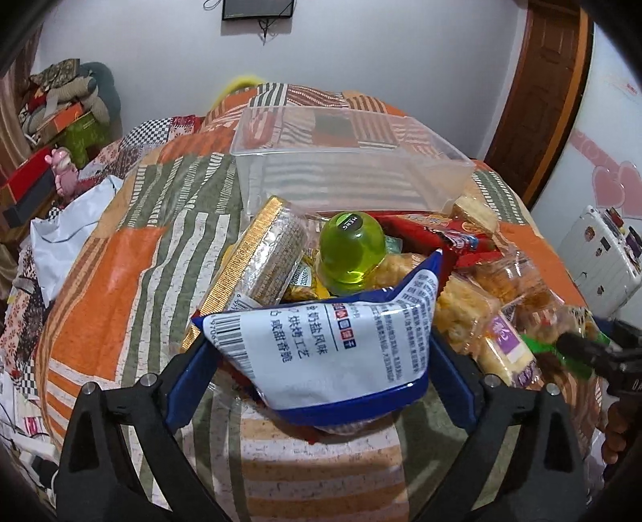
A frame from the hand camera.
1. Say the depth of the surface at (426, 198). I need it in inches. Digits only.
10.2
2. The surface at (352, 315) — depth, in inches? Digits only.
3.0
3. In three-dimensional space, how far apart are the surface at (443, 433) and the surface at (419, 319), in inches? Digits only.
3.7
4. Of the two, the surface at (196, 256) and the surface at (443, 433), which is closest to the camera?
surface at (443, 433)
